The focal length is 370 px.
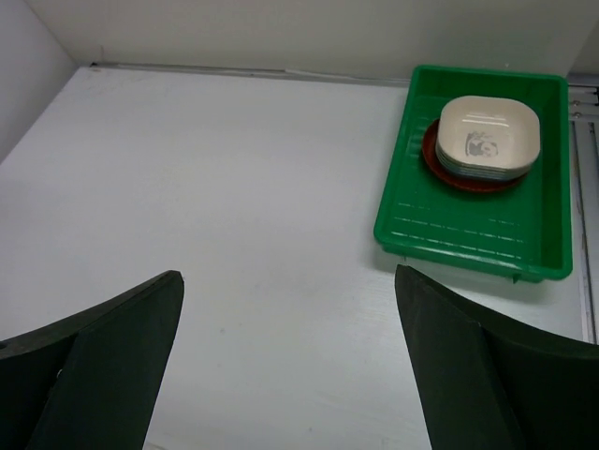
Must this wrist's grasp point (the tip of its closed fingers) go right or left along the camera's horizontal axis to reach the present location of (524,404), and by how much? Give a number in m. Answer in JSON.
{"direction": "right", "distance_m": 0.044}

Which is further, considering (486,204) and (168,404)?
(486,204)

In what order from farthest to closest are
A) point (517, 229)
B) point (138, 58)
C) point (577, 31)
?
point (138, 58)
point (577, 31)
point (517, 229)

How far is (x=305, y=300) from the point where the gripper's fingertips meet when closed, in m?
0.402

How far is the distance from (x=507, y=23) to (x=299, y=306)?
567 mm

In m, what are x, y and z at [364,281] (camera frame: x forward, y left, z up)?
(0.542, -0.093, -0.079)

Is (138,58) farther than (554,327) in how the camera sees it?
Yes

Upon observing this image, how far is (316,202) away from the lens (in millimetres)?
620

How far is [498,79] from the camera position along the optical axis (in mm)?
632

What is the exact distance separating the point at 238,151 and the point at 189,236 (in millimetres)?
190

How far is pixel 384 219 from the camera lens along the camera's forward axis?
1.733 ft

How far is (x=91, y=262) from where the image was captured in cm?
62.7

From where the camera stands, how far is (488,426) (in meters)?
0.076

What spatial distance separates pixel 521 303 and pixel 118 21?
37.75 inches

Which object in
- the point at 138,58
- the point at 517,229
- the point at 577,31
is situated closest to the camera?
the point at 517,229

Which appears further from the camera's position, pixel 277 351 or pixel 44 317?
pixel 44 317

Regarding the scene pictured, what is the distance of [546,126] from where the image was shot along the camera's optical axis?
60.6 cm

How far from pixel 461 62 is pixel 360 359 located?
1.841ft

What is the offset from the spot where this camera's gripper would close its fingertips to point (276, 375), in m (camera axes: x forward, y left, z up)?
(0.347, 0.028, -0.179)

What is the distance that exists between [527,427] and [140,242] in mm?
649

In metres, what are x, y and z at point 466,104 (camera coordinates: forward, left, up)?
(0.583, -0.263, 0.195)

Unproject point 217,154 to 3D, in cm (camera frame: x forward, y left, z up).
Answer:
(70.6, 16.0, 14.0)

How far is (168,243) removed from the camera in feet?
2.042

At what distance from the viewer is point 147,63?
0.901 m

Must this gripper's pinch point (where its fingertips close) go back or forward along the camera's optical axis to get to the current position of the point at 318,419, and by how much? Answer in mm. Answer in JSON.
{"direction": "forward", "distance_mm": 314}

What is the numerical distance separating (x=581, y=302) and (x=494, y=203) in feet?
0.575

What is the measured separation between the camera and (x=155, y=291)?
4.78 inches
